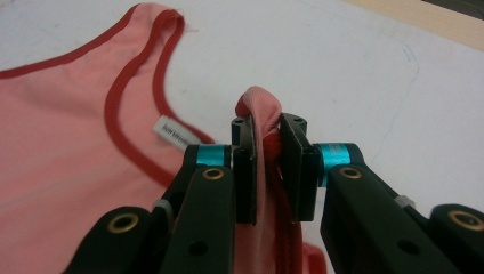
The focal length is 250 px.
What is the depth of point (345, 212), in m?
0.061
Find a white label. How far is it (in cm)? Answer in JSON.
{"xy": [174, 134], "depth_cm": 18.5}
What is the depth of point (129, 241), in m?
0.052
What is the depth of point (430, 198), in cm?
15.8
